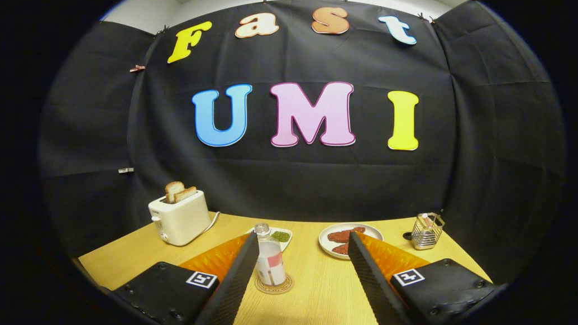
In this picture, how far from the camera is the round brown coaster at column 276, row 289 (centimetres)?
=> Depth: 28.3 cm.
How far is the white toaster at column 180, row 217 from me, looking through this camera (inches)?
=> 19.0 in from the camera.
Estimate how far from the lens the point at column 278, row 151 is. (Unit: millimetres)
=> About 752 mm from the camera.
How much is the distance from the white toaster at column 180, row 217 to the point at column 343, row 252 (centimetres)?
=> 49.1 cm
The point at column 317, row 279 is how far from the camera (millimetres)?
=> About 311 mm from the camera.
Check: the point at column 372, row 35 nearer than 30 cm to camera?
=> No
